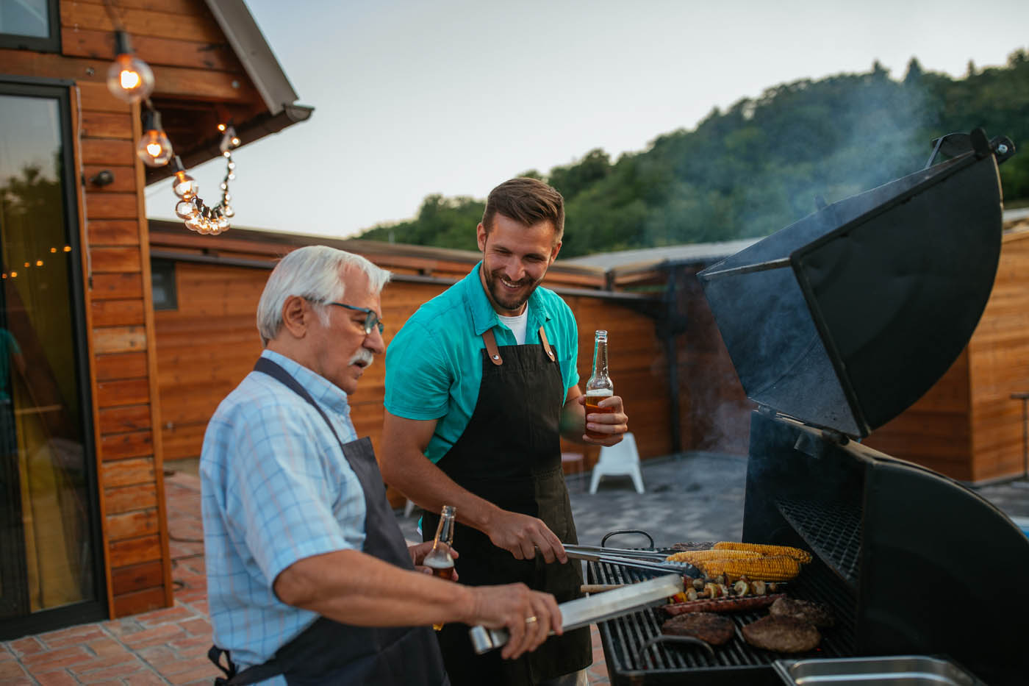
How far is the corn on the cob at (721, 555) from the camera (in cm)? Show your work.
Edges: (667, 559), (761, 554)
Actual size ≈ 30.6 cm
Apparent size = √((761 - 667)² + (559 - 554)²) = 94 px
Focal length ≈ 700 px
Distance = focal length × actual size / apparent size = 700 × 30.6 / 94 = 227.9 cm
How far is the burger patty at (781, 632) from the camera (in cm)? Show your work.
Edges: (741, 629), (820, 639)
Actual size ≈ 20.3 cm
Apparent size = √((820 - 741)² + (639 - 629)²) = 80 px
Distance = focal length × actual size / apparent size = 700 × 20.3 / 80 = 177.6 cm
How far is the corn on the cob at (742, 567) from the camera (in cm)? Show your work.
Edges: (699, 568), (800, 568)
Actual size ≈ 31.6 cm
Apparent size = 800 - 699 = 101 px
Distance = focal length × actual size / apparent size = 700 × 31.6 / 101 = 219.0 cm
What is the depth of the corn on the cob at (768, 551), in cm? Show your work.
Edges: (715, 542), (811, 558)
Actual size ≈ 32.3 cm
Apparent size = √((811 - 715)² + (558 - 542)²) = 97 px
Distance = focal length × actual size / apparent size = 700 × 32.3 / 97 = 233.1 cm
